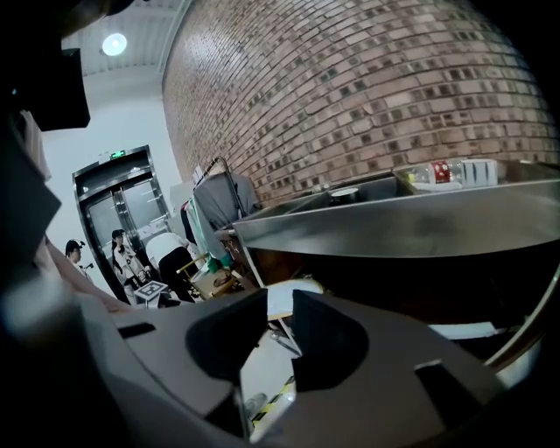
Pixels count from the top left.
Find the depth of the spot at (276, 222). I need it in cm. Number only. 25.6
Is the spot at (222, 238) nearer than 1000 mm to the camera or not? yes
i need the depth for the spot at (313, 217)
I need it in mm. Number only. 197
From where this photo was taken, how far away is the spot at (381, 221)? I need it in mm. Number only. 135
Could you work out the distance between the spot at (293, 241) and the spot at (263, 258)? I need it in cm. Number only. 22.3
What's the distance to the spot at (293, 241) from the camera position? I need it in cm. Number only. 24.6
